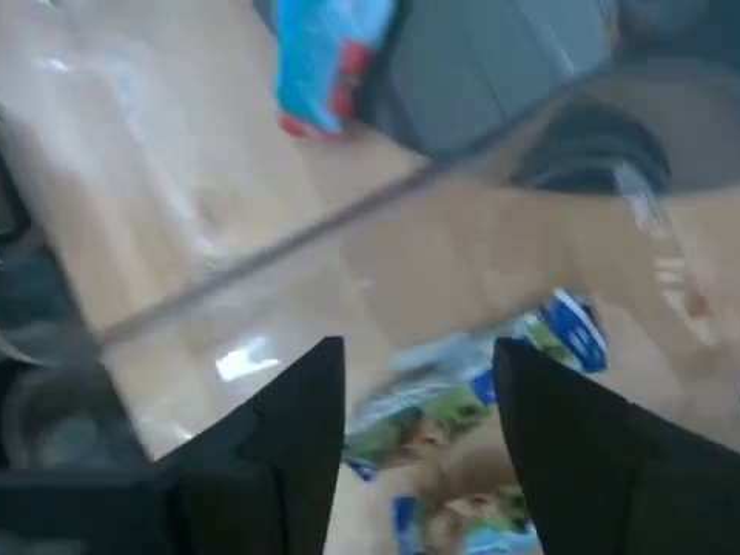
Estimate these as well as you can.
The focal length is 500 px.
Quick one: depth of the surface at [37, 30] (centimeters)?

31.0 centimeters

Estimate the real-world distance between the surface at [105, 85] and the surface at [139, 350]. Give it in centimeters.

16.0 centimeters

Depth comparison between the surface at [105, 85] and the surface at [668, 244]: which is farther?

the surface at [105, 85]

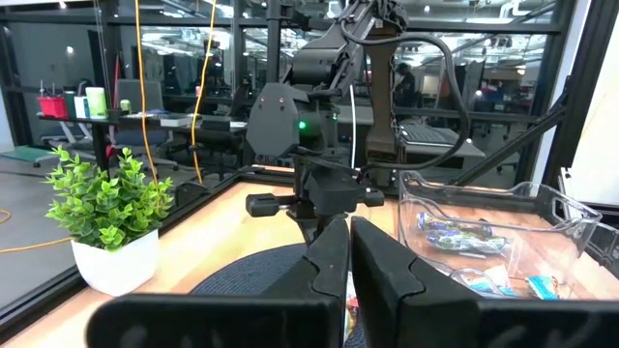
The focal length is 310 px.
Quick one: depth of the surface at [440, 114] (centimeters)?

337.6 centimeters

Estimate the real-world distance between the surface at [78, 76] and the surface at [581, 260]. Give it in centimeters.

448.5 centimeters

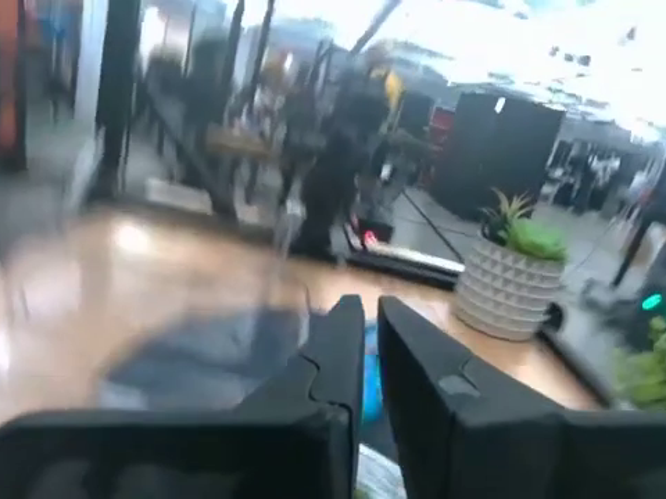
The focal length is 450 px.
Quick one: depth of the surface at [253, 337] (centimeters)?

47.6 centimeters

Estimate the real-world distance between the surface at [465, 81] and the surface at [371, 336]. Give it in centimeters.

455.5 centimeters

